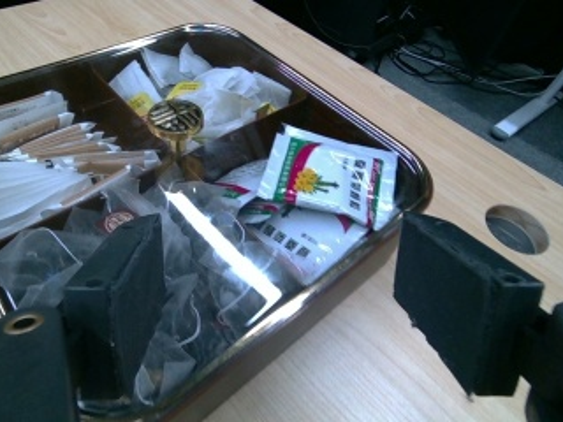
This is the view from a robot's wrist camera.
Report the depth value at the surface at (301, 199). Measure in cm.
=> 22.9
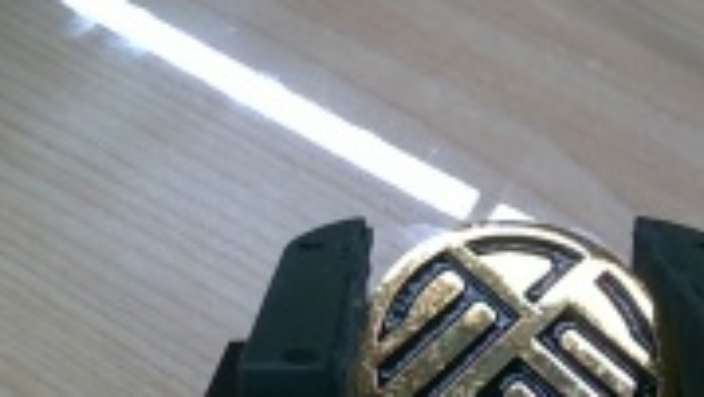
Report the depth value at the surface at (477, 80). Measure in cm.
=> 18.1
